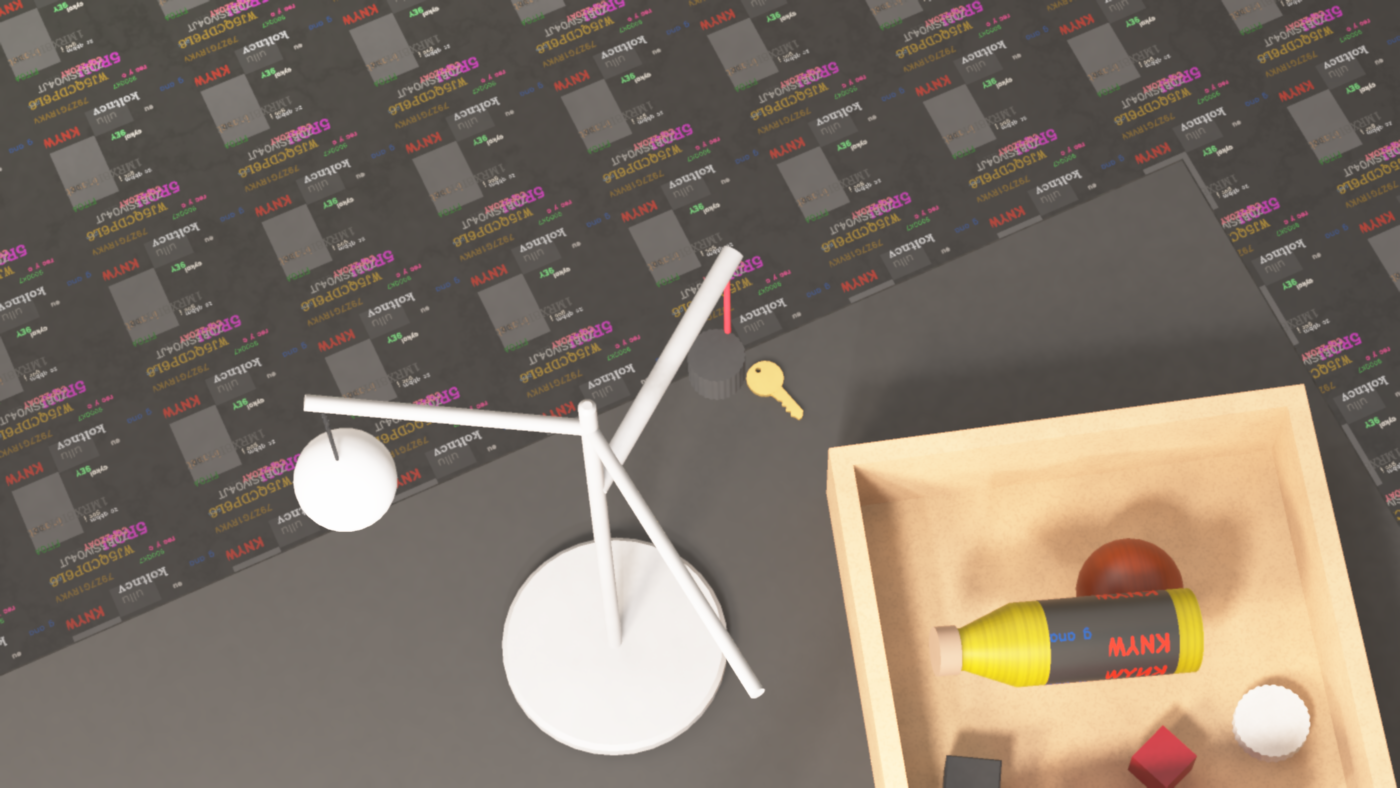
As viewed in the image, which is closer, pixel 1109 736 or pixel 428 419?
pixel 428 419

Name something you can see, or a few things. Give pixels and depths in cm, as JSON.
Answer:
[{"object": "bottle", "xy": [1076, 639], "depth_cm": 202.2}, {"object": "key", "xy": [771, 386], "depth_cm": 220.5}]

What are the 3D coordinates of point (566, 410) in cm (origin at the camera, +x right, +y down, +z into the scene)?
(-12.3, 1.5, 312.6)

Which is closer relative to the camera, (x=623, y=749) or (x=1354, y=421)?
(x=623, y=749)

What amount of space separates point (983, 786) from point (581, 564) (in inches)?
11.50

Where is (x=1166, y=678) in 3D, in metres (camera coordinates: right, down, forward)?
(0.291, 0.178, 2.122)

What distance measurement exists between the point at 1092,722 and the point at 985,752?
70 mm

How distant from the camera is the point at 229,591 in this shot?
84.97 inches

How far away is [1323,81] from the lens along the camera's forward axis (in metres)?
3.250

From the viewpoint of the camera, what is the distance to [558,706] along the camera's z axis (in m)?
2.110

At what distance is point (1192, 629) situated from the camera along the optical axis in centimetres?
203.3

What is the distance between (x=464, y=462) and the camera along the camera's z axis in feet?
10.195

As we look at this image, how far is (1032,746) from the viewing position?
82.92 inches

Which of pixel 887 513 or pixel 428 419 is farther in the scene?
pixel 887 513

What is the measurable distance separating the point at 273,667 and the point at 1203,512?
59.8 centimetres

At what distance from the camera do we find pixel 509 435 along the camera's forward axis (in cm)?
311.7

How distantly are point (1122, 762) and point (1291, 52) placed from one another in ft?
4.342

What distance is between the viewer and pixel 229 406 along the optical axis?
10.280ft
